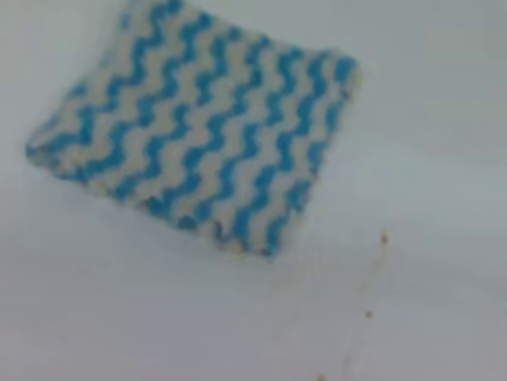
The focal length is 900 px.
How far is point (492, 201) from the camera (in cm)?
32.4
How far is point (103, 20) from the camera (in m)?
0.383
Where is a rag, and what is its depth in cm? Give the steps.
Pixel: (198, 134)
Edges: (91, 70), (320, 166)
Size in the image = sqrt((320 - 91)^2 + (166 - 70)^2) = 248 px
True size ≈ 9.8 cm
Depth = focal length * true size / size in the image = 900 * 9.8 / 248 = 35.6 cm
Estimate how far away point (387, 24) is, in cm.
39.9
